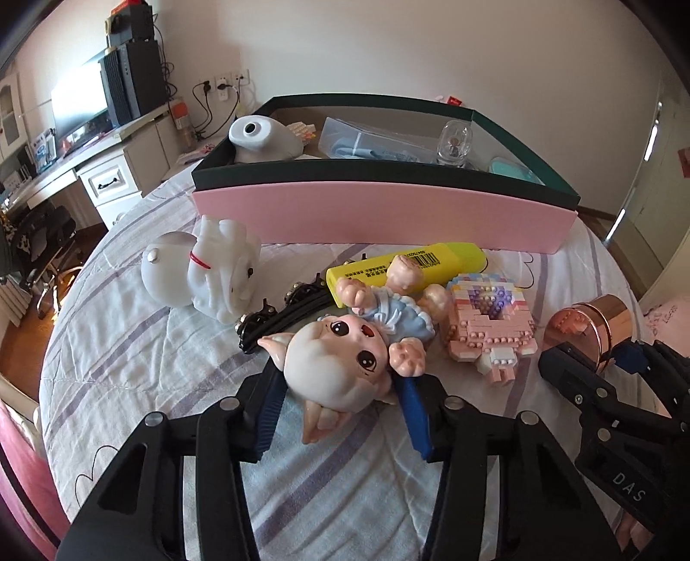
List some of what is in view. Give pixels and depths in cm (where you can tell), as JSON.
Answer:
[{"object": "black clip", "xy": [280, 315], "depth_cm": 13.0}, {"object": "pink box", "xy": [380, 207], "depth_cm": 15.5}, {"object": "clear glass", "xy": [457, 143]}, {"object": "yellow highlighter", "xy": [431, 263], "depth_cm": 13.7}, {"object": "white rabbit figurine", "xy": [207, 268], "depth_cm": 11.1}, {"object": "canister", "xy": [591, 324]}]

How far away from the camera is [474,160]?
0.914 feet

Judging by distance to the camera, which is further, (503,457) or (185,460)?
(185,460)

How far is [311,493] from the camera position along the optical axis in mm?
81

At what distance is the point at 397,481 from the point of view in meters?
0.09

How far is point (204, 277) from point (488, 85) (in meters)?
1.64

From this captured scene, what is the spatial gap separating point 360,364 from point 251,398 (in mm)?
40

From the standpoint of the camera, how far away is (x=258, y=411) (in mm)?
74

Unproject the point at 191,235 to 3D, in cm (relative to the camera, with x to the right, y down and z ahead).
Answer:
(-8.4, -2.8, 13.3)

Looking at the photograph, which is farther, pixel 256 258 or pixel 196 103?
pixel 196 103

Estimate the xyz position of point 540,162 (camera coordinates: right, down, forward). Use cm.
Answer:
(18.8, -11.4, 17.5)

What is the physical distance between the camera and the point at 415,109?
292 mm

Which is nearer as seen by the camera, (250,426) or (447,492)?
(447,492)

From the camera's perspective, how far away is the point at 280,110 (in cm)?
29.4

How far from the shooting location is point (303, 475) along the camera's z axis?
8.6 centimetres

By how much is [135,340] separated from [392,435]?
0.15 m

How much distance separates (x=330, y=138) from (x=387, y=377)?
0.18 metres

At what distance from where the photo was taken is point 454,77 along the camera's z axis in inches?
38.02
